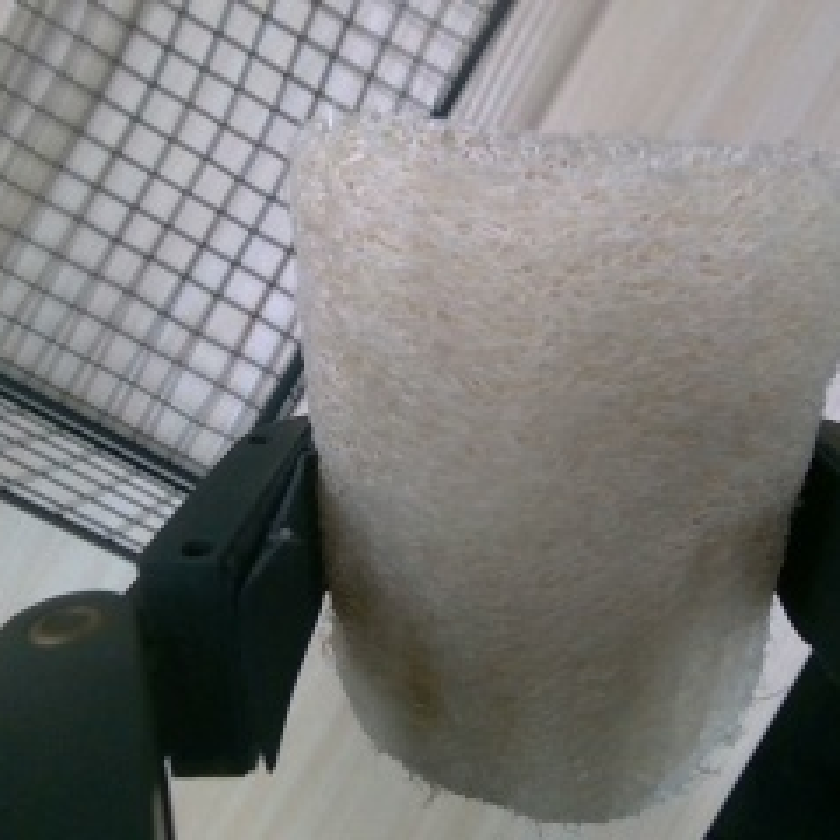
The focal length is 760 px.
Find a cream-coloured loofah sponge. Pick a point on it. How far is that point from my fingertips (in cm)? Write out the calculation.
Where the fingertips would meet: at (544, 470), depth ≈ 11.4 cm
Cream-coloured loofah sponge: at (561, 474), depth ≈ 7.0 cm
Ahead = object depth − fingertip depth = 7.0 − 11.4 = -4.4 cm
Right of the fingertips ≈ -0.2 cm
Down from the fingertips ≈ -0.3 cm
Distance = √(ahead² + right² + down²) = √((-4.4)² + (-0.2)² + (-0.3)²) = 4.4 cm
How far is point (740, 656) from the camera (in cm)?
8.7
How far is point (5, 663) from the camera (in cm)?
6.0
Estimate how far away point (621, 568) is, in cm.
7.4
